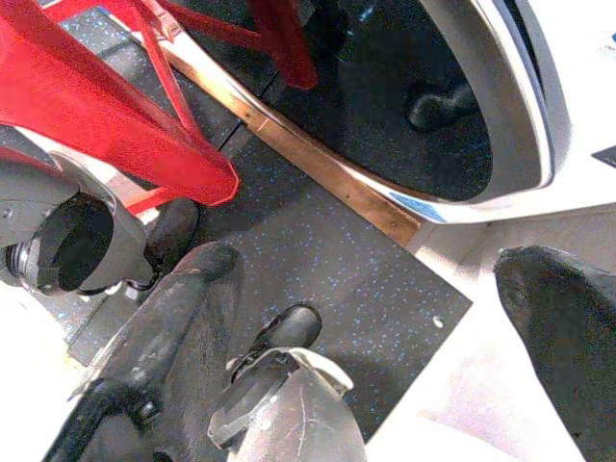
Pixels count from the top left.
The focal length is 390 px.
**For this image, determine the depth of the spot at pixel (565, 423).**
It's about 8 cm away.

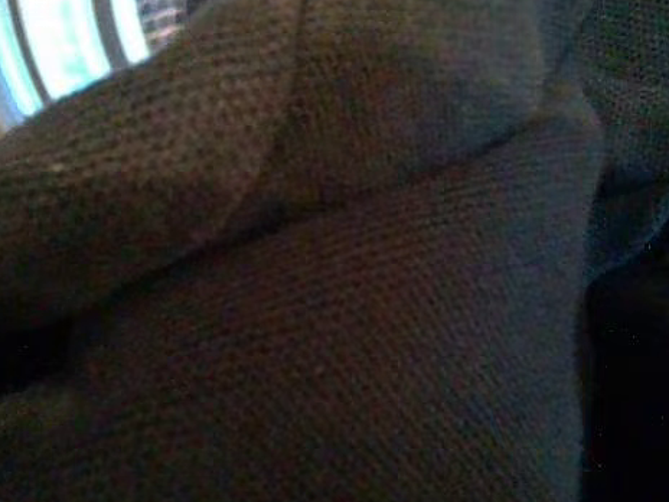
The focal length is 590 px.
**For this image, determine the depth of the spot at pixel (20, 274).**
It's about 5 cm away.

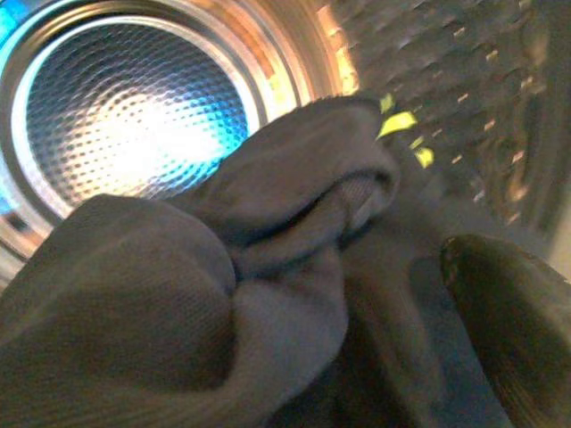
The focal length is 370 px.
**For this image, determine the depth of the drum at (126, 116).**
It's about 49 cm away.

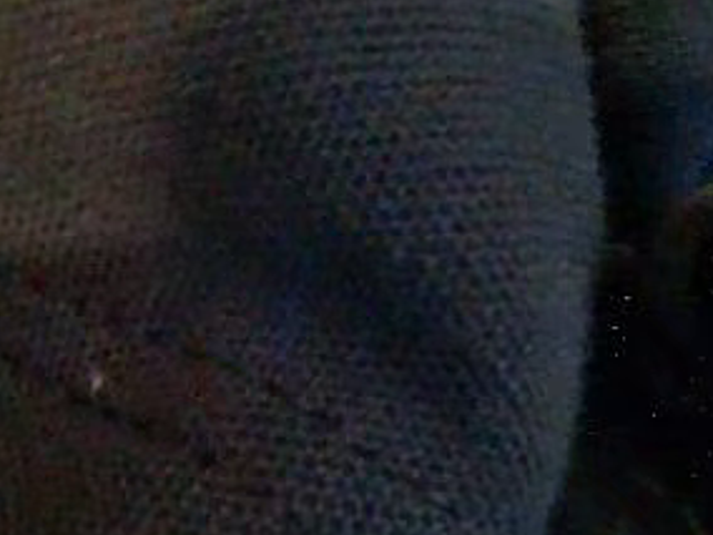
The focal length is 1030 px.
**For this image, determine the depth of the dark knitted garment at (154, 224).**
It's about 6 cm away.

